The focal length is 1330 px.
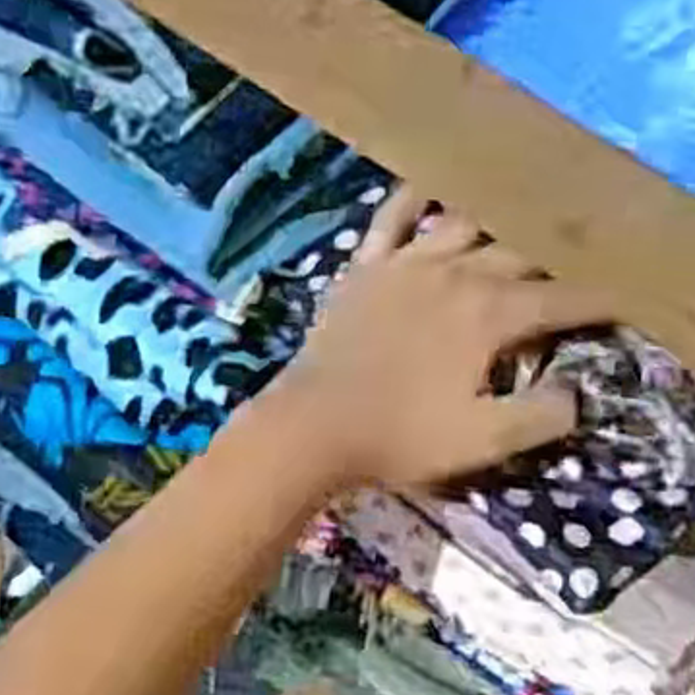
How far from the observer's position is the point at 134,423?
0.525 m

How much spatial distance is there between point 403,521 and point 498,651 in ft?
0.203

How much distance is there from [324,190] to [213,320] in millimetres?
67

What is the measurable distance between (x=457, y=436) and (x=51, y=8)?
222mm

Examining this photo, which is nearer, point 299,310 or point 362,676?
point 299,310

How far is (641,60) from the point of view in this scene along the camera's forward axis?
1.552ft

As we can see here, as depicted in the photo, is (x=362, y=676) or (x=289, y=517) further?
(x=362, y=676)

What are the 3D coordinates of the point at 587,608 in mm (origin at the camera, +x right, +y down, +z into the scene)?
(85, 93, 472)

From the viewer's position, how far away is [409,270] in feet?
1.560

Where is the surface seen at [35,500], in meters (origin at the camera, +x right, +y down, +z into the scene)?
(-0.141, 0.069, 0.593)

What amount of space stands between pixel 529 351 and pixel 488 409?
3.8cm

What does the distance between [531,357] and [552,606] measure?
92mm

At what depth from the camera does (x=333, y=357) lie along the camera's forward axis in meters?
0.470

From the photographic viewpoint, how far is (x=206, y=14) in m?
0.441

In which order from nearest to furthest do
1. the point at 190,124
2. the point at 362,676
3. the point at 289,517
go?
1. the point at 289,517
2. the point at 190,124
3. the point at 362,676

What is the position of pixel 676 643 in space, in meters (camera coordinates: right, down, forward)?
(0.114, 0.103, 0.462)

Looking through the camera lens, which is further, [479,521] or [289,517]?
[479,521]

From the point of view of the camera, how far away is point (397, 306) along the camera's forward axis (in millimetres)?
472

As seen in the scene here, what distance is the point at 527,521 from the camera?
0.463 metres

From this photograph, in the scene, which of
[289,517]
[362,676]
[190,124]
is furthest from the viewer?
[362,676]

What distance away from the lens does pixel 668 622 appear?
46.5 centimetres

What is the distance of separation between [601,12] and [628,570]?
0.196 meters

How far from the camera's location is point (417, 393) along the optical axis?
1.490 ft
